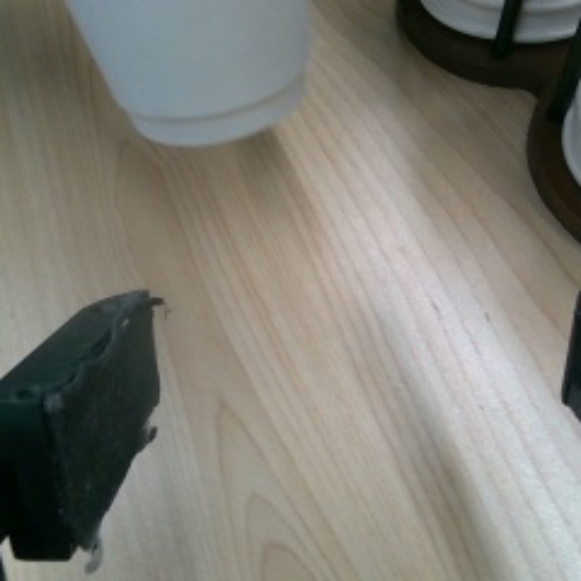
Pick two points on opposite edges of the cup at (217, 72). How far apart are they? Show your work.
Physical span ~ 6.0 cm
Edges: (102, 72), (303, 72)
Span in the image = 303 - 102 = 201 px
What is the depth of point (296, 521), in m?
0.160
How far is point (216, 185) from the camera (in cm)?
21.4
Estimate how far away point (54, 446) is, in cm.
6.4
